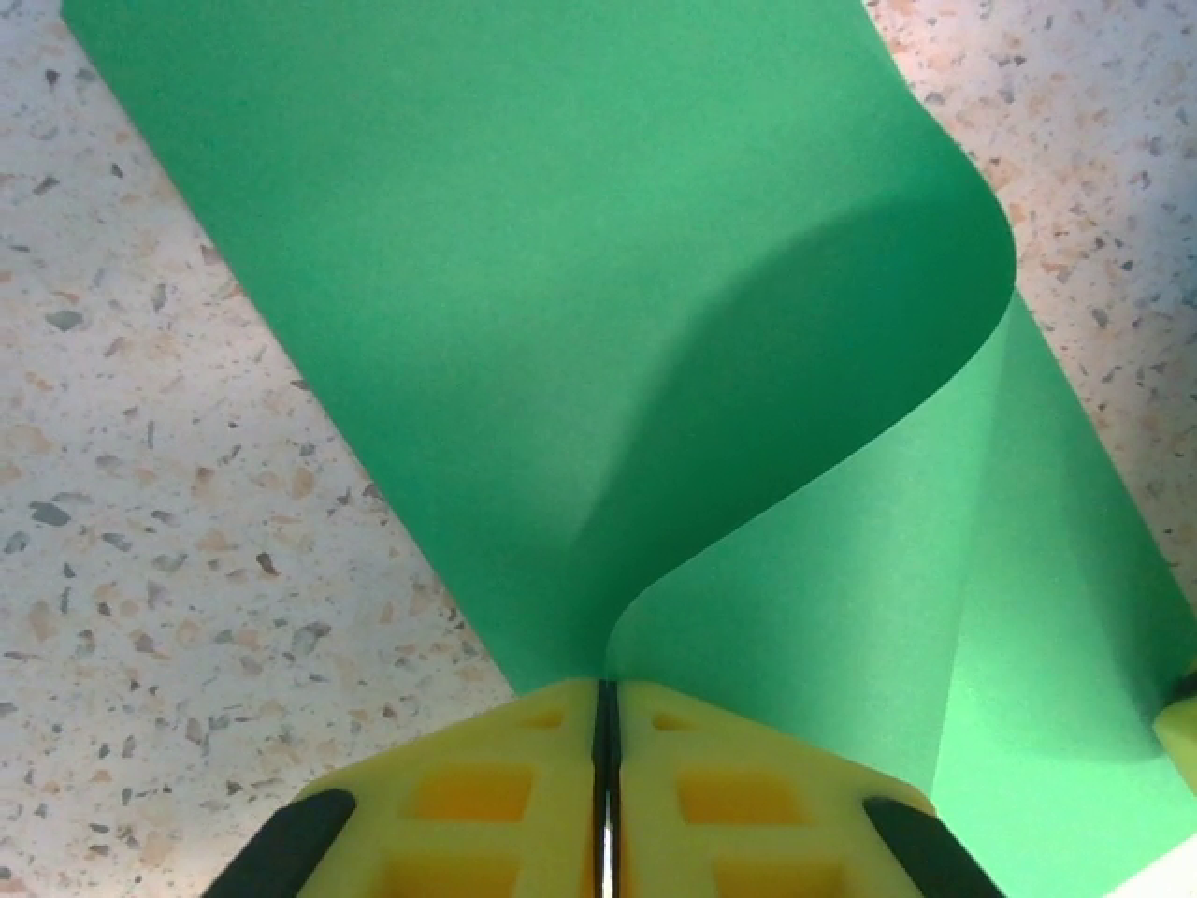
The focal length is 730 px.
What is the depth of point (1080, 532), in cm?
11.1
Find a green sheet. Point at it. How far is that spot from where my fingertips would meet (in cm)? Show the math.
Where the fingertips would meet: pixel (608, 715), depth ~ 9.3 cm
Green sheet: pixel (638, 281), depth ~ 10.3 cm
Forward = object depth - fingertip depth = 10.3 - 9.3 = 1.0 cm
Right of the fingertips ~ 0.4 cm
Down from the fingertips ~ -5.8 cm
Total distance = sqrt(forward**2 + right**2 + down**2) = sqrt(1.0**2 + 0.4**2 + (-5.8)**2) = 5.9 cm
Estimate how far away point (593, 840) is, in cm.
6.3
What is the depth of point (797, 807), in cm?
6.2
